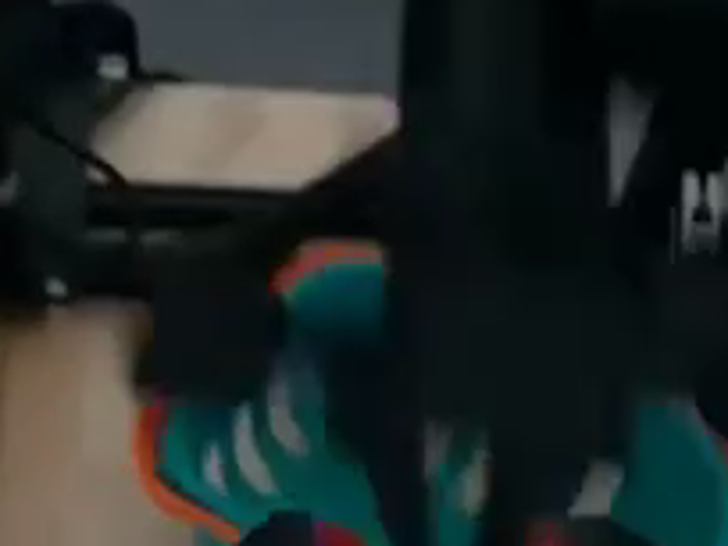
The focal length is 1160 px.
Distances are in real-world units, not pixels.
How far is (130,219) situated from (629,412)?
42.6cm

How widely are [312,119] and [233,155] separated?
0.06 meters

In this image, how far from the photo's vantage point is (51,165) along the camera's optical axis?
638mm

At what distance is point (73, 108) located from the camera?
0.70 m

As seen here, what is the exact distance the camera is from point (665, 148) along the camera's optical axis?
1.921 ft

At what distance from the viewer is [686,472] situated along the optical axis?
0.47 meters

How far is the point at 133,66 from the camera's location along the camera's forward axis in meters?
0.75

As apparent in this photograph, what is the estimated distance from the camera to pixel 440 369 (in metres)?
0.29

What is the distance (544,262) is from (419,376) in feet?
0.14

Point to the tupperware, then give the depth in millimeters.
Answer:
(251, 451), 463 millimeters

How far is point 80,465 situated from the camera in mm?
549

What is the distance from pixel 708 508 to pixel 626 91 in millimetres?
247

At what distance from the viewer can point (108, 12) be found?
0.73m

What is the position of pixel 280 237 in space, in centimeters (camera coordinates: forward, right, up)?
(60.0, -4.4, 1.7)

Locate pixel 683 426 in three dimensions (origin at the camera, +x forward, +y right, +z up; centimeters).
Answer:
(49.1, 13.5, -6.6)
